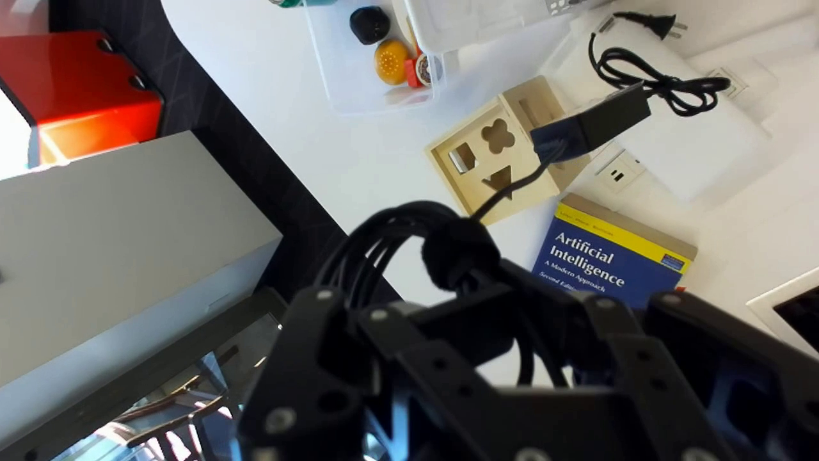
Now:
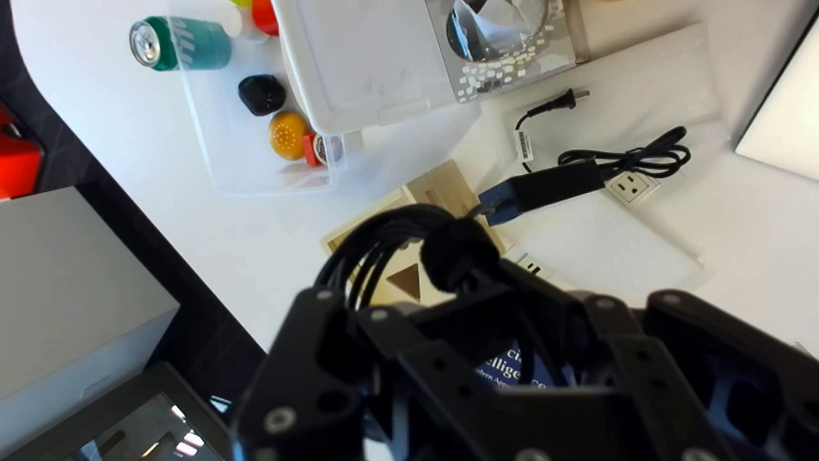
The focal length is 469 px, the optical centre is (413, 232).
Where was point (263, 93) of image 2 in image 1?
[371, 23]
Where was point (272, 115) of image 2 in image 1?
[378, 44]
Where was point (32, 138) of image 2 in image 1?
[153, 88]
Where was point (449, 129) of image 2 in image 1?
[540, 45]
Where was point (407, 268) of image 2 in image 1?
[499, 171]
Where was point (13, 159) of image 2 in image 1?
[138, 108]
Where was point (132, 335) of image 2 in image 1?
[245, 259]
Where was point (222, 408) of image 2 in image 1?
hidden
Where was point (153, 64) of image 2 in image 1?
[281, 2]
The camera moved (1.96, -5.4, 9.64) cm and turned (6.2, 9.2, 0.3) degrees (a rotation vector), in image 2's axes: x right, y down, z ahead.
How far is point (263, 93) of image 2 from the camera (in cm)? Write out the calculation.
In image 1: (371, 23)
Lens distortion: small
Without the rotation = (371, 23) rotated by (-6.2, -9.2, -0.3) degrees = (296, 77)
Disparity in x = 296 - 263 = 33 px
Pixels from centre = 296 - 413 = -117 px
Depth = (focal length * move right - pixels from centre * move ahead) / disparity = (469 * 1.96 - (-117) * 9.64) / 33 = (919.24 - (-1127.88)) / 33 = 2047.12 / 33 = 62.0 cm
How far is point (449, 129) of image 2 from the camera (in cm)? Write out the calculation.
In image 1: (540, 45)
Lens distortion: small
Without the rotation = (540, 45) rotated by (-6.2, -9.2, -0.3) degrees = (458, 106)
Disparity in y = 106 - 129 = -23 px
Pixels from centre = 106 - 232 = -126 px
Depth = (focal length * move down - pixels from centre * move ahead) / disparity = (469 * (-5.4) - (-126) * 9.64) / (-23) = (-2532.6 - (-1214.64)) / (-23) = -1317.96 / (-23) = 57.3 cm
